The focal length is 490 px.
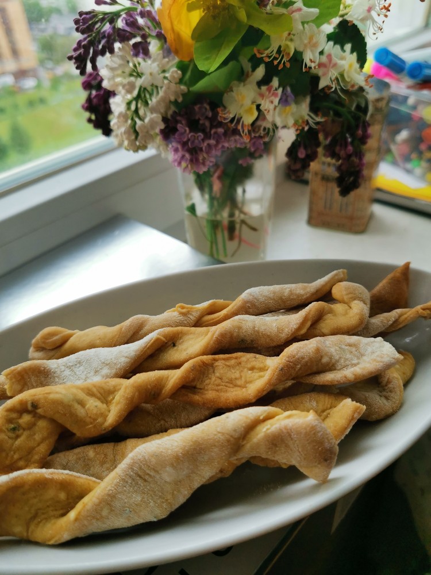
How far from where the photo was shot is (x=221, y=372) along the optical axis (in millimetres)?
407

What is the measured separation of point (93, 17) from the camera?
0.52 m

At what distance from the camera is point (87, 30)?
1.71ft

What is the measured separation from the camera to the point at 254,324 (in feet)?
1.45

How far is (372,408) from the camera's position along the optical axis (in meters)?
0.41

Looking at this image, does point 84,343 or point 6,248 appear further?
point 6,248

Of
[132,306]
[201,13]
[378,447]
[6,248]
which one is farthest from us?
[6,248]

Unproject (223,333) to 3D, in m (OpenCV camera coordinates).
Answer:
(0.01, 0.04, 0.43)

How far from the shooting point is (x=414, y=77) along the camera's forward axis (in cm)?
96

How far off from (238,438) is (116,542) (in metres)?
0.11

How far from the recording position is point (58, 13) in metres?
0.83

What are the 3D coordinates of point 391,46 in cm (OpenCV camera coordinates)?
(51, -70, 143)

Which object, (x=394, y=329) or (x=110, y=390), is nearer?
(x=110, y=390)

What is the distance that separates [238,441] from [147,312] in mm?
258

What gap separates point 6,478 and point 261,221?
1.60 feet

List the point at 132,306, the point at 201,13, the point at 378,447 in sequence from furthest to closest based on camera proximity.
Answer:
1. the point at 132,306
2. the point at 201,13
3. the point at 378,447

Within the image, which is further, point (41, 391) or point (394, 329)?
point (394, 329)

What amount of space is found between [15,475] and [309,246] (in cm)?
63

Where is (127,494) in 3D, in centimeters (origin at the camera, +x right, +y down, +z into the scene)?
(-6, 14, 34)

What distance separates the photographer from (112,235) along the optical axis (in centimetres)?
80

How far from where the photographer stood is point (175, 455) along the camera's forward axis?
0.34 meters

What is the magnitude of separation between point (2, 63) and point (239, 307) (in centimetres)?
62

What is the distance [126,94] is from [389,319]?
360mm
